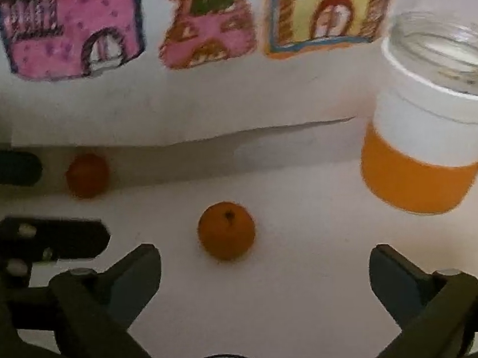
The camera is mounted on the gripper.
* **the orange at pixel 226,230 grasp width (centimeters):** 2.9
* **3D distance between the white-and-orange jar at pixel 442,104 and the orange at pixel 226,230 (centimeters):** 12.6
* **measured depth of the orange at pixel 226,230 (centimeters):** 20.6
